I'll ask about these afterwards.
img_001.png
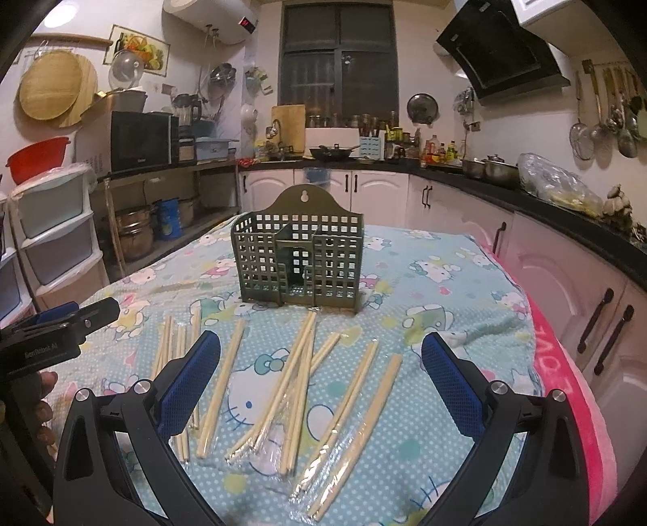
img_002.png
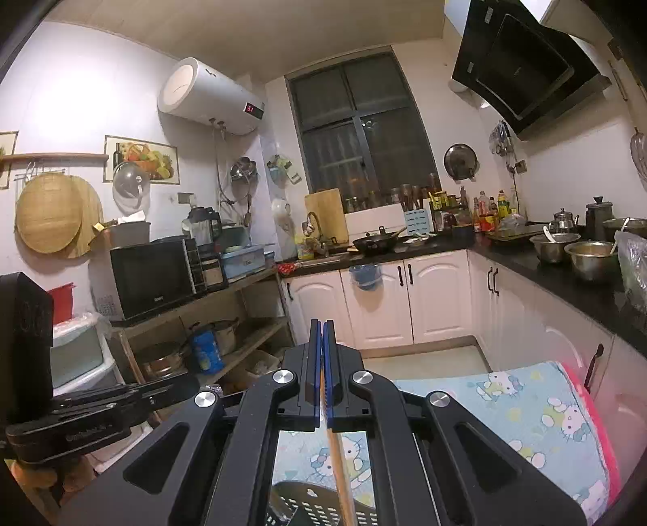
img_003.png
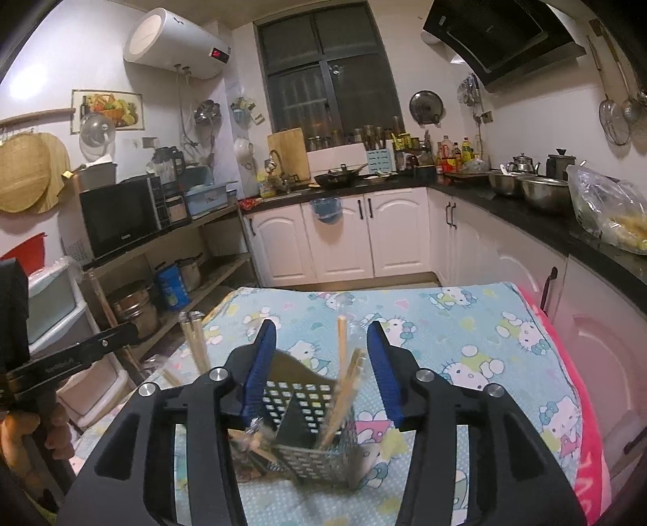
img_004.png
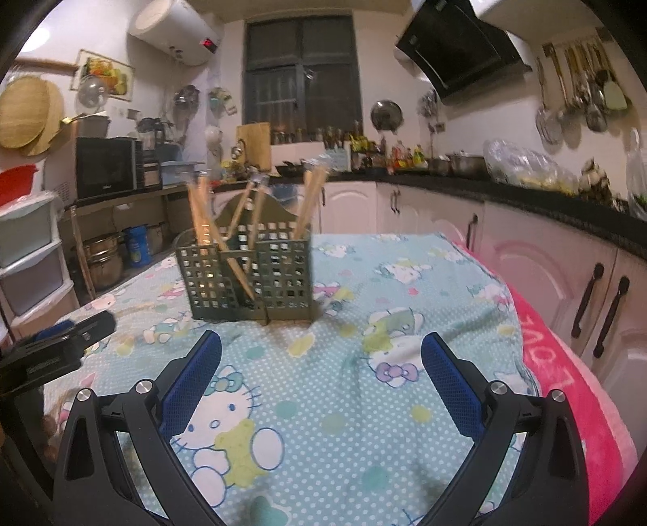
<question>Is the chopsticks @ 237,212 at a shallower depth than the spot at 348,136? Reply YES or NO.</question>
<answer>YES.</answer>
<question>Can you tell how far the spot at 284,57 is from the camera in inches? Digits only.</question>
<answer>72</answer>
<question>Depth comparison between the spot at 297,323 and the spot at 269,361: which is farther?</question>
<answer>spot at 297,323</answer>
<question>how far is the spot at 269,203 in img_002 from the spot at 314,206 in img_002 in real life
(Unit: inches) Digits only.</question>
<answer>16</answer>
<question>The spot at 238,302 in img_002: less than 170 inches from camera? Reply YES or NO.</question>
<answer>YES.</answer>
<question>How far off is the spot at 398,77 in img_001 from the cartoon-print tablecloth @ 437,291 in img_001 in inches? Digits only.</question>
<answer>90</answer>
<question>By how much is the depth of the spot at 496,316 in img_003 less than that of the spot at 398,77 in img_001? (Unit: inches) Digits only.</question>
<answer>52</answer>
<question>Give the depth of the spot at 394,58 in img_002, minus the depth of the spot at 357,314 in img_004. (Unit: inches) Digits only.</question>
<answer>55</answer>
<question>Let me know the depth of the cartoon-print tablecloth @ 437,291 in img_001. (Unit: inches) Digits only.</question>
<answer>15</answer>
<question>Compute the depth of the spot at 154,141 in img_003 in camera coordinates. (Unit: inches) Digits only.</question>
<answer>48</answer>
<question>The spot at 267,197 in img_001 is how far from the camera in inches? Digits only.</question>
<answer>69</answer>
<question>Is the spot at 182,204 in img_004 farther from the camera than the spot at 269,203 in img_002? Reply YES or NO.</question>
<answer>NO.</answer>
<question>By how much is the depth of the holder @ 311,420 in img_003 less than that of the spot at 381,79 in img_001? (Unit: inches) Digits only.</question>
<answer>61</answer>
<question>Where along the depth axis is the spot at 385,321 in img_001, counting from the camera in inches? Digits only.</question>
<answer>12</answer>
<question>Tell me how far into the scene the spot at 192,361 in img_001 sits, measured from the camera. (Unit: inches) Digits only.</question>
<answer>3</answer>
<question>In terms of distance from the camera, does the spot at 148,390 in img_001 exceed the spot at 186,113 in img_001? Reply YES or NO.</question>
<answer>NO.</answer>
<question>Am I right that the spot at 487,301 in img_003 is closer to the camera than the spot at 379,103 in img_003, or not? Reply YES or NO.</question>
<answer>YES.</answer>
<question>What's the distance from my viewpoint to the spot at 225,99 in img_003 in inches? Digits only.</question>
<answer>62</answer>
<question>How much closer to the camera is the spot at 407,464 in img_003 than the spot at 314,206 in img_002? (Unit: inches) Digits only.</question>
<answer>74</answer>
